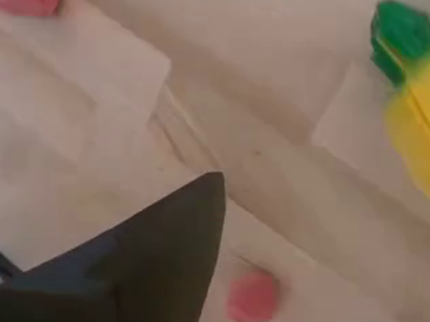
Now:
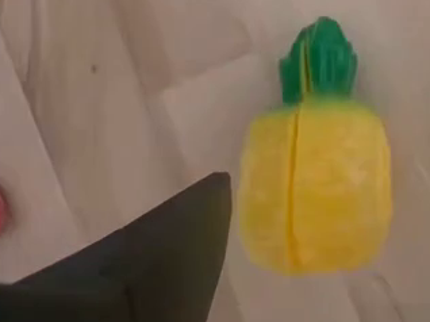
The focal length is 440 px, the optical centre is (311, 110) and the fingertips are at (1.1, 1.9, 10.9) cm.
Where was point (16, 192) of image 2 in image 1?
[275, 267]
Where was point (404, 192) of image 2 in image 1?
out of view
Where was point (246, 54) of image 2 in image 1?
[348, 70]
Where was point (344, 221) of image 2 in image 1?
out of view
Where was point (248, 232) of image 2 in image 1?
out of view
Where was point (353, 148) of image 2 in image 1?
out of view
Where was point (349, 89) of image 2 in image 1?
out of view
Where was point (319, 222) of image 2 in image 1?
out of view
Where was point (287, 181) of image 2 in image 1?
out of view
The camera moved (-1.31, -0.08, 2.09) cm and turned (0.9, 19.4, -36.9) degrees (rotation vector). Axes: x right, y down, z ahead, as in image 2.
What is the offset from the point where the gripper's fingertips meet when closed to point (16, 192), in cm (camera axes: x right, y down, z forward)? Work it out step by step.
In image 1: (275, 267)
Lens distortion: small
Without the rotation = (275, 267) rotated by (-0.9, -19.4, 36.9) degrees = (18, 184)
Shift in y = 184 - 192 = -8 px, too small to triangulate
Depth by eye: about 17.4 cm
Right of the camera = (x - centre x) * depth / focal length = (16 - 311) * 17.4 / 440 = -11.7 cm
Down from the camera = (y - centre y) * depth / focal length = (192 - 110) * 17.4 / 440 = 3.2 cm
Offset = (right, down, depth) - fingertips = (-11.7, 3.2, 17.4) - (1.1, 1.9, 10.9) = (-12.8, 1.3, 6.5) cm
Between the fingers? no
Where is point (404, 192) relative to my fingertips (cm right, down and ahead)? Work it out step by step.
In image 1: out of view, so can't triangulate
Depth by eye: about 15.9 cm
Right of the camera = (x - centre x) * depth / focal length = (404 - 311) * 15.9 / 440 = 3.4 cm
Down from the camera = (y - centre y) * depth / focal length = (192 - 110) * 15.9 / 440 = 3.0 cm
Offset = (right, down, depth) - fingertips = (3.4, 3.0, 15.9) - (1.1, 1.9, 10.9) = (2.3, 1.1, 5.0) cm
Between the fingers? no
